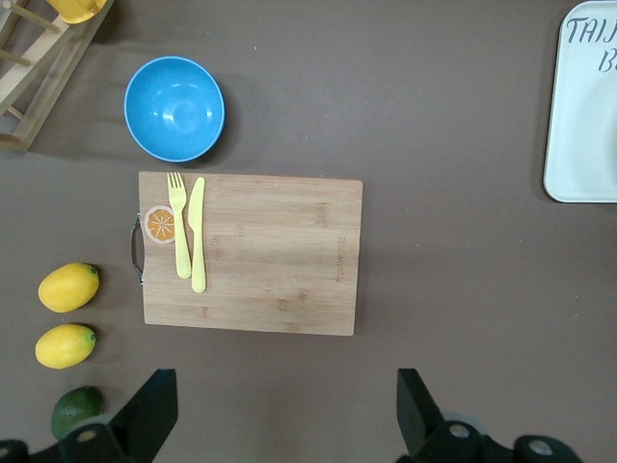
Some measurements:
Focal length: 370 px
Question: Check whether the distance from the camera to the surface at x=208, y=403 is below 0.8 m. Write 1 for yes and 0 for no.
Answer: 1

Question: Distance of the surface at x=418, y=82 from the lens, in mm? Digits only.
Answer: 518

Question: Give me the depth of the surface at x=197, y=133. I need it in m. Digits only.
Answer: 0.523

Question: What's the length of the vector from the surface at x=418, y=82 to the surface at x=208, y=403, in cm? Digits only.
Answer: 58.5

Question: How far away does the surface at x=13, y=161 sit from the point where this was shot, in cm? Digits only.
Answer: 55.2

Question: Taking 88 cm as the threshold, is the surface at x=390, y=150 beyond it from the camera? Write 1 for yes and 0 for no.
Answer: 0

